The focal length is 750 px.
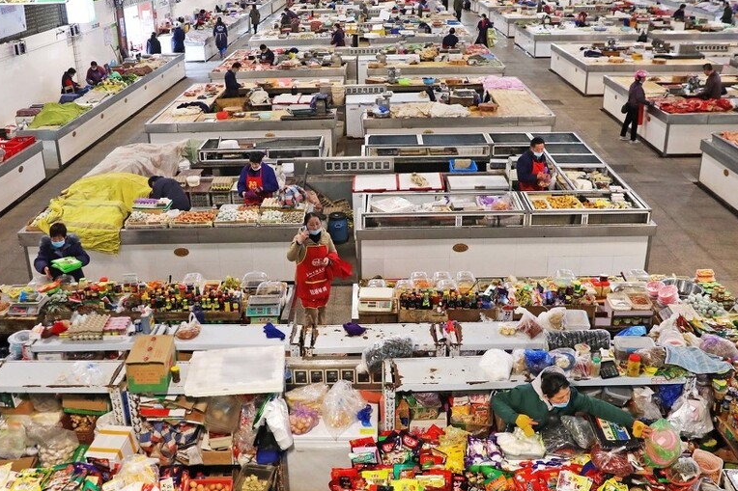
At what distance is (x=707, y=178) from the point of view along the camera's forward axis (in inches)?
574

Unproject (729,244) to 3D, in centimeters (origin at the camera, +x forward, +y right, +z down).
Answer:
(1217, 570, -1)

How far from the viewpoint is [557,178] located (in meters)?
11.5

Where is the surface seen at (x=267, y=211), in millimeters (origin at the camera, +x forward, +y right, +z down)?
(10559, -1444, -475)

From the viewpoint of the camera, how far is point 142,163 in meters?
13.0

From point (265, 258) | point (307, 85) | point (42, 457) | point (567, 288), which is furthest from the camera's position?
point (307, 85)

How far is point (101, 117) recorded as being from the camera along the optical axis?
744 inches

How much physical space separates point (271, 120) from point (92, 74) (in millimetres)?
8353

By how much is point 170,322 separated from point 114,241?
302 cm

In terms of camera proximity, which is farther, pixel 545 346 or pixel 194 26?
pixel 194 26

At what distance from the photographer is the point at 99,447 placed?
18.6ft

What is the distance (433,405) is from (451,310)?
163 centimetres

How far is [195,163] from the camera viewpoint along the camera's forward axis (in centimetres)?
1351

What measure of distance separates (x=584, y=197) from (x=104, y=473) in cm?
754

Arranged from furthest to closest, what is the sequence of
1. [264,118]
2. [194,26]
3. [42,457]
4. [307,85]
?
[194,26] > [307,85] > [264,118] > [42,457]

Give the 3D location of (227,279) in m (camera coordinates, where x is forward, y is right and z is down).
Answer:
(7.97, -1.52, 0.36)

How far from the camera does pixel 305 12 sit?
34711 mm

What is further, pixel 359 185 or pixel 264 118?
pixel 264 118

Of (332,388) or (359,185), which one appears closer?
(332,388)

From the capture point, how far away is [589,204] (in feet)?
34.1

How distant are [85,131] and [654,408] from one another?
1532cm

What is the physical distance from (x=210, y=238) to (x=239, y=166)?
3.21 metres

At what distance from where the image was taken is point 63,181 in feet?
51.9
